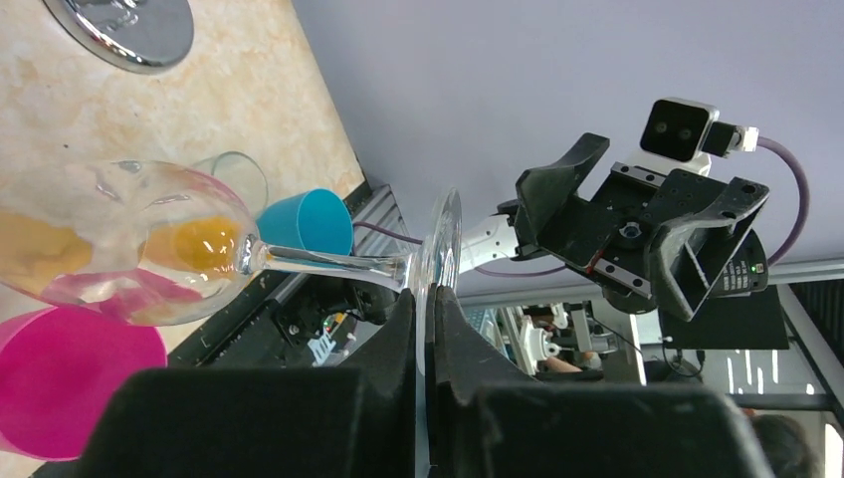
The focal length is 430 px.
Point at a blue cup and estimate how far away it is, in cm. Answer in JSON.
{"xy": [297, 229], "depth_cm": 39.3}
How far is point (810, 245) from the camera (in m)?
0.693
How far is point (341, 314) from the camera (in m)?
0.694
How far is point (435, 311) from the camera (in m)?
0.117
